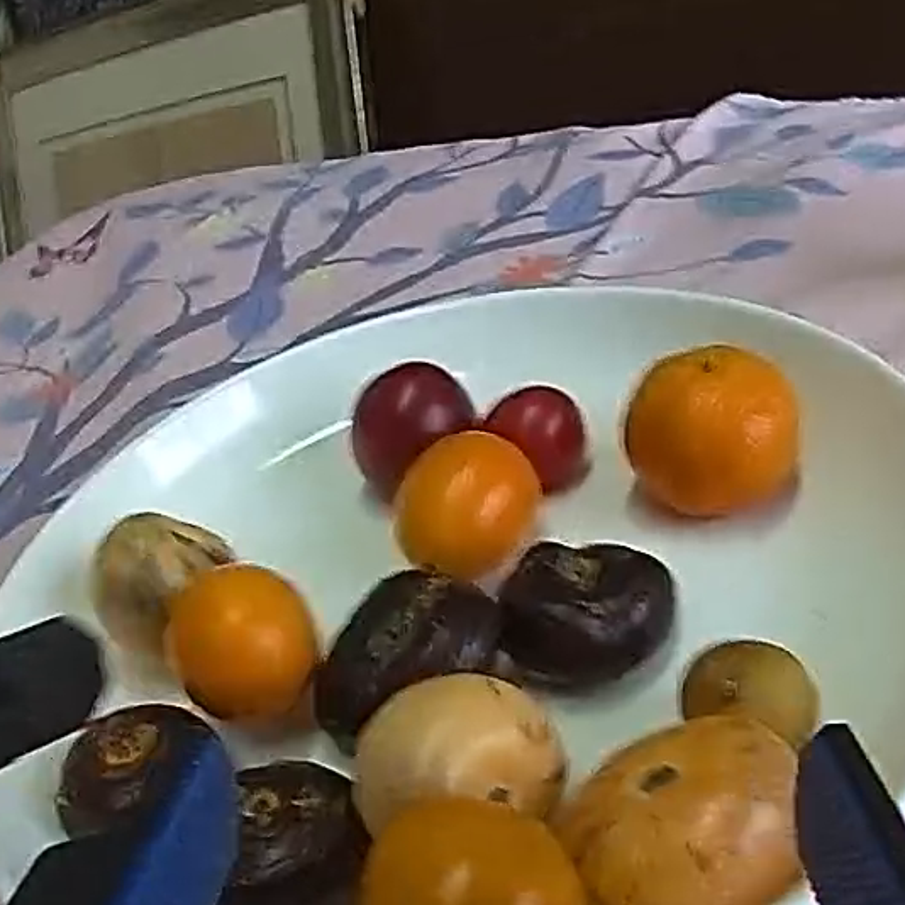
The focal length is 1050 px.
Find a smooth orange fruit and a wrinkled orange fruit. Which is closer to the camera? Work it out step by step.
Smooth orange fruit: at (716, 412), depth ≈ 25.8 cm
Wrinkled orange fruit: at (236, 634), depth ≈ 22.8 cm
Comparison: 22.8 < 25.8
Closer: wrinkled orange fruit
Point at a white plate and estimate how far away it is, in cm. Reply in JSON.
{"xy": [875, 573], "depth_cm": 24.0}
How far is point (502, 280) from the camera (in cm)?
43.2
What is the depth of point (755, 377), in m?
0.261
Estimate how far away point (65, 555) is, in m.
0.286
